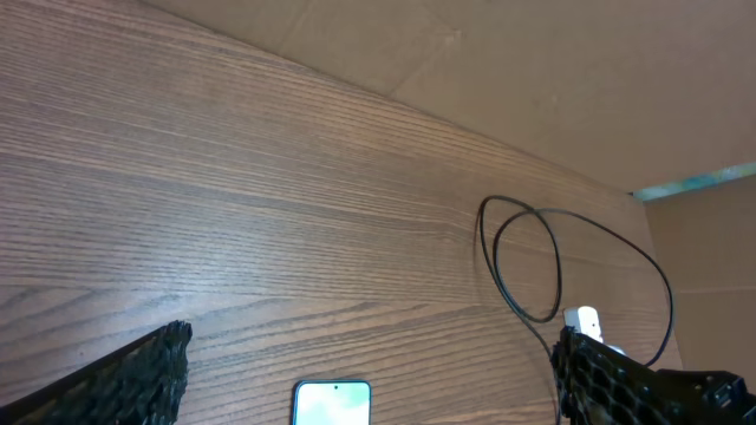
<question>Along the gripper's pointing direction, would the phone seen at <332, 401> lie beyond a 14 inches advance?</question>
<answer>No.</answer>
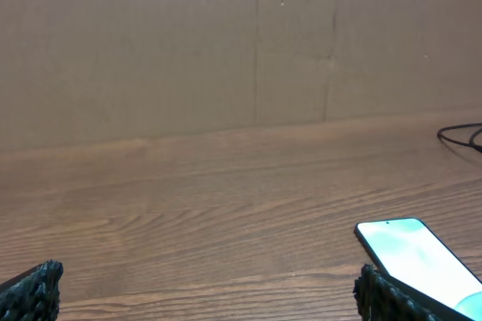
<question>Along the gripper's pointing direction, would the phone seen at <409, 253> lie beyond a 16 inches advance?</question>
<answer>No.</answer>
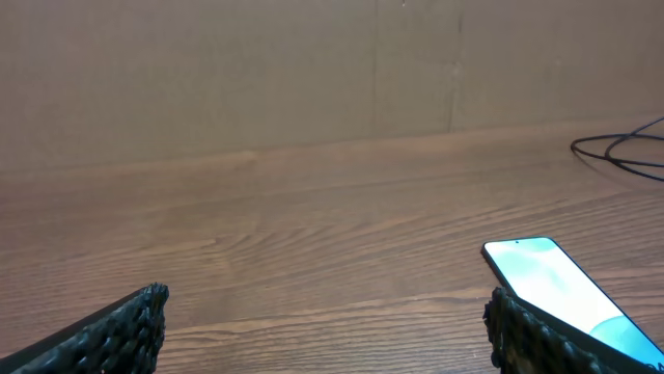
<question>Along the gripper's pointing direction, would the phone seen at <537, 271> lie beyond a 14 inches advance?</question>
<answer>No.</answer>
